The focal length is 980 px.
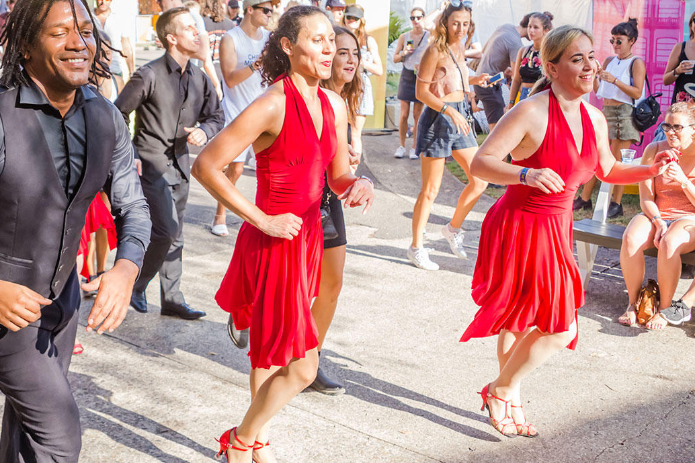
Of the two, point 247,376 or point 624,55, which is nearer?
point 247,376

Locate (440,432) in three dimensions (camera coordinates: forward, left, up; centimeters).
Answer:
(487, -45, -99)

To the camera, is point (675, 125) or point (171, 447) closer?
point (171, 447)

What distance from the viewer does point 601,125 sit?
4.73 meters

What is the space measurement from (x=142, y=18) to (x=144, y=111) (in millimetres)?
38555

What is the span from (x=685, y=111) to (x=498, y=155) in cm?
249

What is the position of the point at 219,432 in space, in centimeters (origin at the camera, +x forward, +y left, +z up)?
(473, 62, -98)

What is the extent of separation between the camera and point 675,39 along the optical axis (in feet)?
34.1

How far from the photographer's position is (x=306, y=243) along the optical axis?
4.23 meters

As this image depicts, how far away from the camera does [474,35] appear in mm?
16871

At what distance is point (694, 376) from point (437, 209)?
4290mm

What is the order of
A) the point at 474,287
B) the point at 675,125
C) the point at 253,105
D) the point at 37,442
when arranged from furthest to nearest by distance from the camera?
the point at 675,125
the point at 474,287
the point at 253,105
the point at 37,442

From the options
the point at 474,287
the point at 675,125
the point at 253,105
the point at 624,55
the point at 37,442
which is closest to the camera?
the point at 37,442

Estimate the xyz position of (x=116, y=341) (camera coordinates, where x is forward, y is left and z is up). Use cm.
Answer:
(597, 143, -69)

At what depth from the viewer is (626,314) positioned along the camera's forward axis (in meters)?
6.80

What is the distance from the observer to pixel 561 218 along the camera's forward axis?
15.4 feet

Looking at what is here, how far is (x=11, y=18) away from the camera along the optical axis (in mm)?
2951

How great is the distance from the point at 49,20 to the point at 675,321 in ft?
16.4

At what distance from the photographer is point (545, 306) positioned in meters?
4.57

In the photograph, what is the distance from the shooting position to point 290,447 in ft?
15.0

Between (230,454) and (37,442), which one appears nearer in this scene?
(37,442)

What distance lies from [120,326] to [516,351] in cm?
280

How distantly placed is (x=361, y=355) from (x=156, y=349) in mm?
1237
